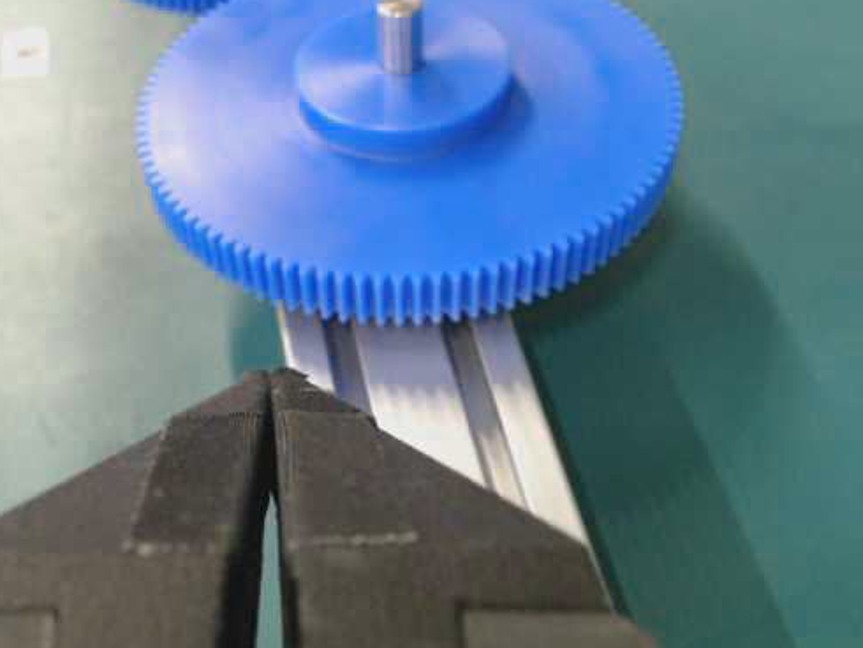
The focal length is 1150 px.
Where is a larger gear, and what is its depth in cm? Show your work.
Pixel: (453, 189)
Edges: (143, 164), (681, 110)
Size in pixels = sqrt((681 - 143)**2 + (164 - 110)**2) = 541 px
Actual size ~ 14.7 cm
Depth = focal length * actual size / size in pixels = 1150 * 14.7 / 541 = 31.2 cm
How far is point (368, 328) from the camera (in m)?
0.307
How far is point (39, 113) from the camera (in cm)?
42.6
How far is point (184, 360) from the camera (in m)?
0.339
